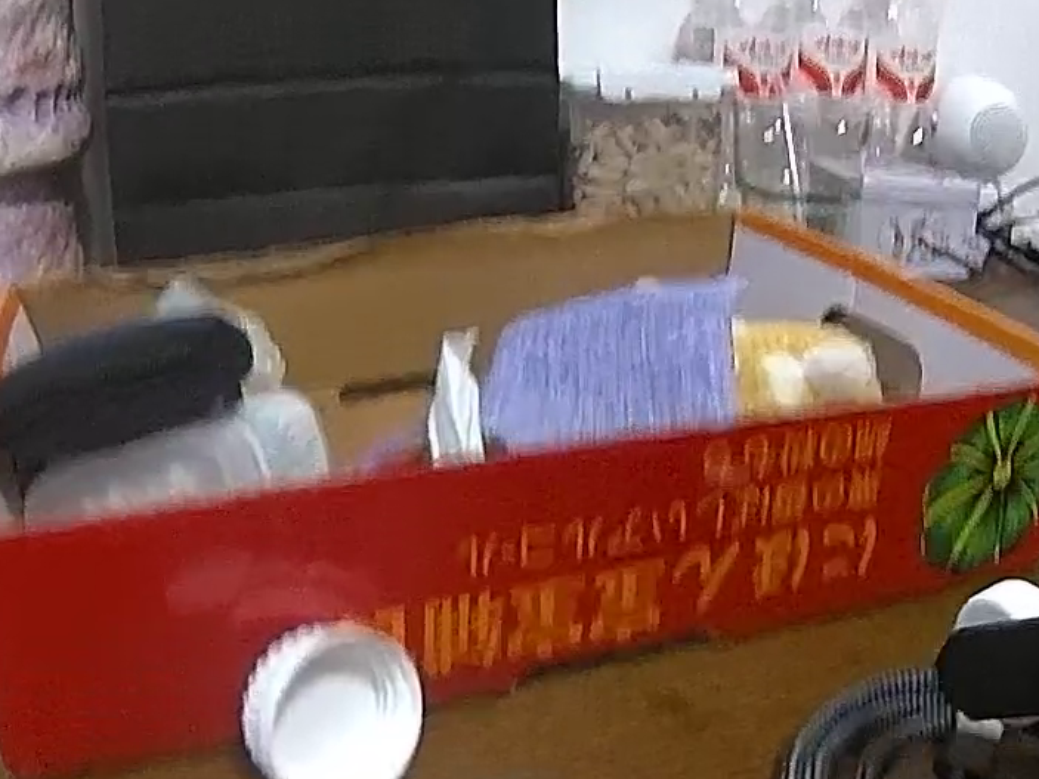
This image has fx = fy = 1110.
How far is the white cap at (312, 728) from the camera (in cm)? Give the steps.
True size ≈ 4.3 cm
Endpoints: (257, 764), (413, 664)
Apparent size = √((413 − 257)² + (764 − 664)²) = 185 px
Distance from the camera = focal length × true size / apparent size = 1110 × 4.3 / 185 = 25.8 cm
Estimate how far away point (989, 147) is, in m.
0.71
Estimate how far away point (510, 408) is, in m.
0.38
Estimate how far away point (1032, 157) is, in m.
0.80
